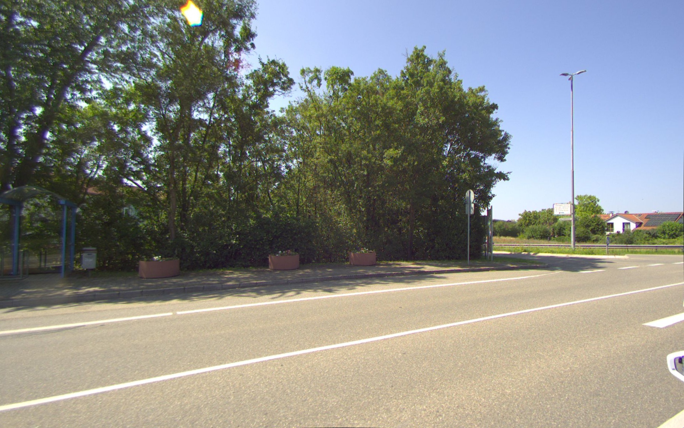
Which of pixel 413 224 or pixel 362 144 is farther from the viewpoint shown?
pixel 413 224

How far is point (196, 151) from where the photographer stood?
39.0 ft

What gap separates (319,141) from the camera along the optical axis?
17.9 meters

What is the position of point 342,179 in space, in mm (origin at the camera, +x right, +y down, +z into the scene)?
(-122, -1930, 19124)

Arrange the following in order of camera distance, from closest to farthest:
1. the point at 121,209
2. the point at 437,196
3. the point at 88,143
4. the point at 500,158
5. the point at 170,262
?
the point at 170,262
the point at 88,143
the point at 121,209
the point at 437,196
the point at 500,158

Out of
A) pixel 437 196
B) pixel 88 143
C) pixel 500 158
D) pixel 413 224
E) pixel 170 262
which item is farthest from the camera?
pixel 500 158

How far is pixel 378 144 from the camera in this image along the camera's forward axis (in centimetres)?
1682

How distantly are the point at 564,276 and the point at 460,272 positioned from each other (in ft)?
11.0

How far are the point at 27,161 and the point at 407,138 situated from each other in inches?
566

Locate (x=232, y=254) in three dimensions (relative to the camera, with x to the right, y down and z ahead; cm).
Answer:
(-458, 150, 1436)

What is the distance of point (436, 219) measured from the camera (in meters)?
19.1

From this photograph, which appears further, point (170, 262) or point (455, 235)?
point (455, 235)

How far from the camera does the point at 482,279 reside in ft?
35.2

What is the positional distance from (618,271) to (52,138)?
20.9 metres

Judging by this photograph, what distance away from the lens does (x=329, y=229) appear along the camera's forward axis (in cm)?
1757

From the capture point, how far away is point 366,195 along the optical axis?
1965 centimetres

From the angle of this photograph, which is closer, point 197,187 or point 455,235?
point 197,187

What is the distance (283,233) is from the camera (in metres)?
14.7

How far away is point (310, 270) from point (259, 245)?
3220mm

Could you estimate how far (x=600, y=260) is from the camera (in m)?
18.3

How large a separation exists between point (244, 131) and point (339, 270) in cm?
745

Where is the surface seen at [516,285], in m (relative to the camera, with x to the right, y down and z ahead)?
(4.65, 1.77, 9.47)

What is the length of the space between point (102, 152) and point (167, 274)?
16.1 ft
